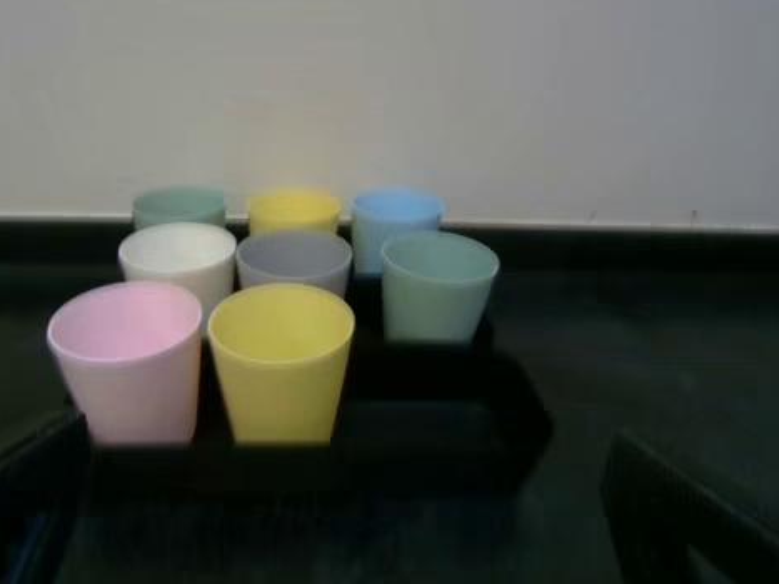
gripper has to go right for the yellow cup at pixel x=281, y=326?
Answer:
No.
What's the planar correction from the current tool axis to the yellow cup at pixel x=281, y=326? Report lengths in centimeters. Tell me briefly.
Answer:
Go 3.4 centimeters to the left and 8.4 centimeters down.
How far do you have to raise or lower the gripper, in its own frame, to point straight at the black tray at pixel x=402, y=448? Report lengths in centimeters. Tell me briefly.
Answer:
Go 11.5 centimeters down.
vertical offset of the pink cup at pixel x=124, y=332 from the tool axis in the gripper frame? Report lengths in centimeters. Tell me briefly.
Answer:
Move the gripper 7.9 centimeters down.
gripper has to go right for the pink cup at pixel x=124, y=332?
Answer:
No.
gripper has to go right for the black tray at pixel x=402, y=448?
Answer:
Yes.
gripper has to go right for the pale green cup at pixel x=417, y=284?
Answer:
Yes.
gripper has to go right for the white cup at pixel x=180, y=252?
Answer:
No.
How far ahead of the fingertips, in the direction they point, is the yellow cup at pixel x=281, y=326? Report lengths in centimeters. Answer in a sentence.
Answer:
Projected onto the approach axis, the distance from the fingertips to the yellow cup at pixel x=281, y=326 comes to 19.3 centimeters.
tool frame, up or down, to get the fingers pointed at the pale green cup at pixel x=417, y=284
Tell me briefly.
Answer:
Go down.
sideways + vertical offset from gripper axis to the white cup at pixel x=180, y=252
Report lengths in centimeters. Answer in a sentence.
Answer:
Move the gripper 11.3 centimeters to the left and 7.4 centimeters down.
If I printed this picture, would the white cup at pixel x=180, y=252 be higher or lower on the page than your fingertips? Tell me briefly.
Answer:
The white cup at pixel x=180, y=252 is higher in the picture.
